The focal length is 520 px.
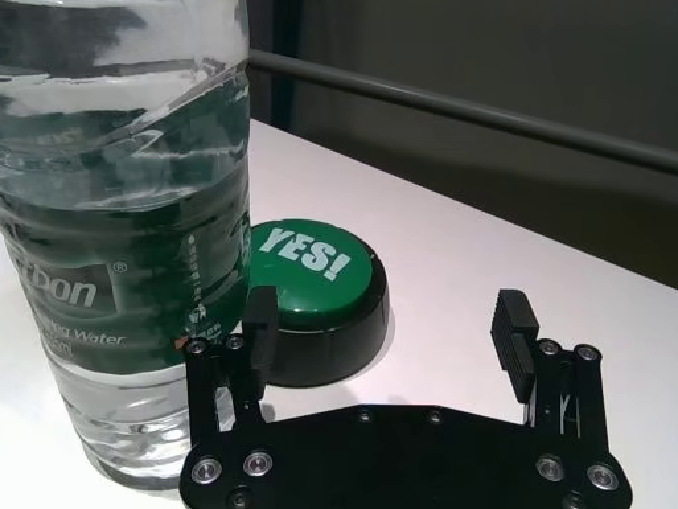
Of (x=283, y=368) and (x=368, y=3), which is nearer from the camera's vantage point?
(x=283, y=368)

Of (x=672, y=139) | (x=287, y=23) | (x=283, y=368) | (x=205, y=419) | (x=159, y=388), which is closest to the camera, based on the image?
(x=205, y=419)

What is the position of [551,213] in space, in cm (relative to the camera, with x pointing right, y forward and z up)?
(36.2, 87.3, 7.0)

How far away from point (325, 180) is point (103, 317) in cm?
26.3

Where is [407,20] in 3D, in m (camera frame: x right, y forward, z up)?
(0.103, 0.763, 0.350)

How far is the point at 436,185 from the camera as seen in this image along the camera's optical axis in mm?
928

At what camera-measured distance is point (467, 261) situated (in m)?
0.331

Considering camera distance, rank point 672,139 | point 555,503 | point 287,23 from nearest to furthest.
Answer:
point 555,503 → point 672,139 → point 287,23

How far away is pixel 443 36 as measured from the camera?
754 millimetres

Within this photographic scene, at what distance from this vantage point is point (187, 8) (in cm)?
10.6

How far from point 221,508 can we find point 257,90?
0.927 m

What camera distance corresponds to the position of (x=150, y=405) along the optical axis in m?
0.168

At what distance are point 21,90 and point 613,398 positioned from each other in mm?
274

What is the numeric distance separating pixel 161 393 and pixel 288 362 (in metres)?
0.077

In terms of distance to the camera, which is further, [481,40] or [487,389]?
[481,40]

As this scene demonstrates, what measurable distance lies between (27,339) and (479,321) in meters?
0.228

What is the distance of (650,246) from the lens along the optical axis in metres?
0.836

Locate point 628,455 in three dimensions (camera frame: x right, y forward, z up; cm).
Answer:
(13.1, 23.3, -9.1)

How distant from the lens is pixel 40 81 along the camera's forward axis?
0.326 ft

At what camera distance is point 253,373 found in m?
0.144

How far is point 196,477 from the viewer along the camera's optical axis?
0.338 ft

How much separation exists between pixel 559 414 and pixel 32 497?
0.606 ft
